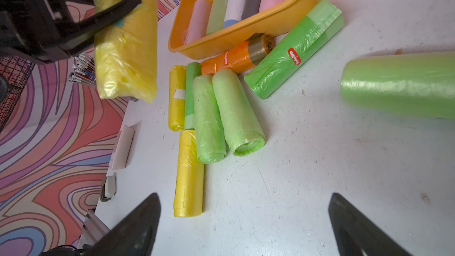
* **Tool tip up/down in camera frame to the yellow roll seen at (125, 40):** up
* **shift to point the fingers at the lone green roll seen at (424, 87):** 15 cm to the right and 3 cm up
* **the yellow roll seen at (125, 40) lateral offset from jaws:** 13 cm to the left
* **tool tip to the lone green roll seen at (424, 87) along axis:** 7 cm
